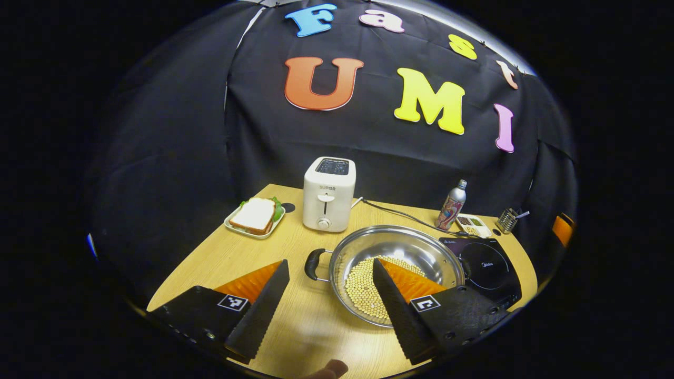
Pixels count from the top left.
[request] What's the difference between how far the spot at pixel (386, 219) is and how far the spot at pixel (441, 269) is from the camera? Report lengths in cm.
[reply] 22.9
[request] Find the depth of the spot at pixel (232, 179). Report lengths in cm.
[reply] 63.9
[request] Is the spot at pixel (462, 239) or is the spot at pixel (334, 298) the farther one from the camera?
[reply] spot at pixel (462, 239)
